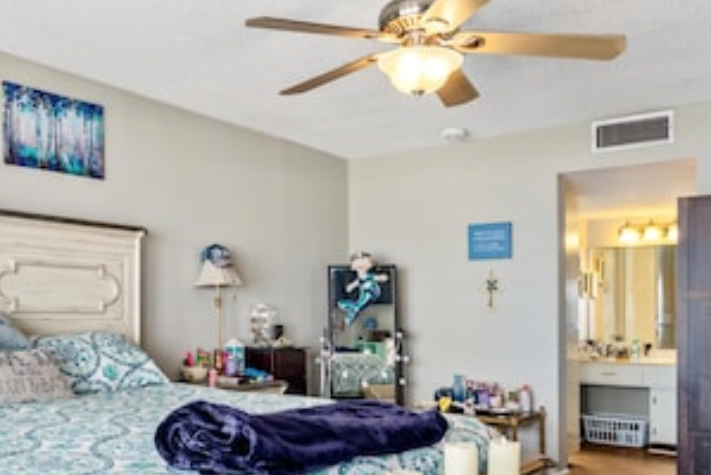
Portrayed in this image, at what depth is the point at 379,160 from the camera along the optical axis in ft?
18.9

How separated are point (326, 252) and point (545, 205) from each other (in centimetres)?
161

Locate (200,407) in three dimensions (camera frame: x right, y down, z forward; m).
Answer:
(-0.39, 0.43, 1.66)

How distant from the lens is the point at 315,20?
2.99m

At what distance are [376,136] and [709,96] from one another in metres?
1.98

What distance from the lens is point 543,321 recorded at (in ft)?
16.5

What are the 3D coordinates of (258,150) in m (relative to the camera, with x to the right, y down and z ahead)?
(-0.72, -0.61, 4.89)

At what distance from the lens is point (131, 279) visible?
374 centimetres

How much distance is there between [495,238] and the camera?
17.2 ft

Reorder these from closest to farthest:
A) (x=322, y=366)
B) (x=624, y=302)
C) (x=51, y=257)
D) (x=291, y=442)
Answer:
(x=291, y=442), (x=51, y=257), (x=322, y=366), (x=624, y=302)

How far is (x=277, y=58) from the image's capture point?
347cm

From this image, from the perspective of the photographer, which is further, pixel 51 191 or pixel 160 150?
pixel 160 150

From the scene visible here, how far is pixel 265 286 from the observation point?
486cm

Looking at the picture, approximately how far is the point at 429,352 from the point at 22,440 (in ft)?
13.0

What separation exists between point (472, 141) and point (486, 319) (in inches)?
51.6

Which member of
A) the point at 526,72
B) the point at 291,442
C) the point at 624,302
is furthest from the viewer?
the point at 624,302

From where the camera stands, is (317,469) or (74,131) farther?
(74,131)

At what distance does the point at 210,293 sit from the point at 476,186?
7.09 ft

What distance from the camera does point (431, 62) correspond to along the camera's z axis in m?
2.32

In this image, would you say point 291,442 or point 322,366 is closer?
point 291,442

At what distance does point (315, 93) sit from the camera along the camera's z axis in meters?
4.09

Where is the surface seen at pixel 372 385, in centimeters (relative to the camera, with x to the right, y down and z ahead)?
(10, 110, 507)

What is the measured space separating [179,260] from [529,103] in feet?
7.64
